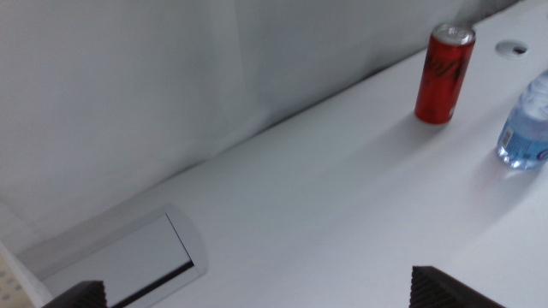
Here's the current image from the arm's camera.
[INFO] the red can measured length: 134 mm
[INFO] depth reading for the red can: 474 mm
